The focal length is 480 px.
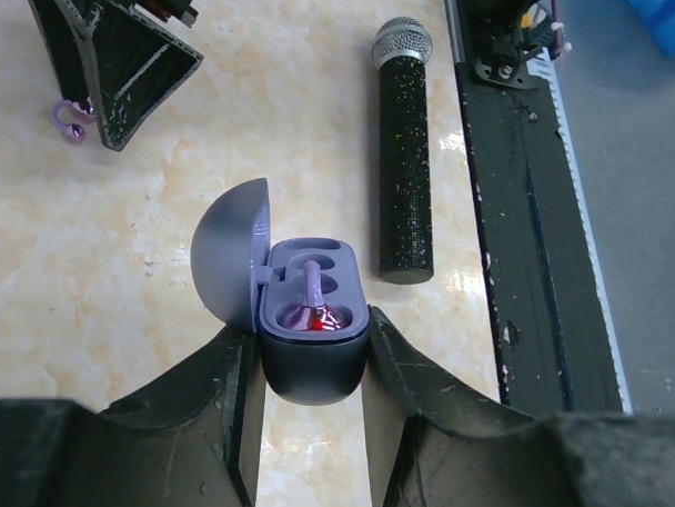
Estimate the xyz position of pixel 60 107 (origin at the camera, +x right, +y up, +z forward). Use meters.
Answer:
(-0.186, 0.098, 0.311)

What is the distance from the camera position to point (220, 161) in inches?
13.62

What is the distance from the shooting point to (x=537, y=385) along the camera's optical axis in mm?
389

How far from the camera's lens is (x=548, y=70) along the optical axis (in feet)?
1.751

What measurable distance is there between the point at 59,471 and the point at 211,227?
3.34 inches

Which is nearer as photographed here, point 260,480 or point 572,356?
point 260,480

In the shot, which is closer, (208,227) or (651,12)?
(208,227)

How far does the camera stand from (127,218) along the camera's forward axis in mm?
306

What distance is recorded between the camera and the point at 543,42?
54.5 centimetres

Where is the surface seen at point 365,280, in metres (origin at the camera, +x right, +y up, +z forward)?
(0.020, -0.020, 0.362)

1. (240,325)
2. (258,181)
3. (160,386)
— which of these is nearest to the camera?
(160,386)

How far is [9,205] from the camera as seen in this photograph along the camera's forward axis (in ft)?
0.920

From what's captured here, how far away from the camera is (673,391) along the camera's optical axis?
0.441 metres

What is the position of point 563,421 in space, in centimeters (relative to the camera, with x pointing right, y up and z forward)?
(1.7, -1.3, 3.7)

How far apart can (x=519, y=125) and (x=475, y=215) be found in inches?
4.86

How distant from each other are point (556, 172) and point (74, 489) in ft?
1.670

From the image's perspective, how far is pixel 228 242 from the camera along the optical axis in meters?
0.111

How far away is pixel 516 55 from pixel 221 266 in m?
0.487

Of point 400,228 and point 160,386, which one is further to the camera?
point 400,228

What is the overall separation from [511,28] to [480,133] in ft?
0.446

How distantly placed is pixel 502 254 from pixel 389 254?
0.128m

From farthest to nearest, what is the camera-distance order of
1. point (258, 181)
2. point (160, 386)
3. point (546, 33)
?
point (546, 33) → point (258, 181) → point (160, 386)

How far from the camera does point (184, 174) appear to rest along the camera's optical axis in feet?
1.089
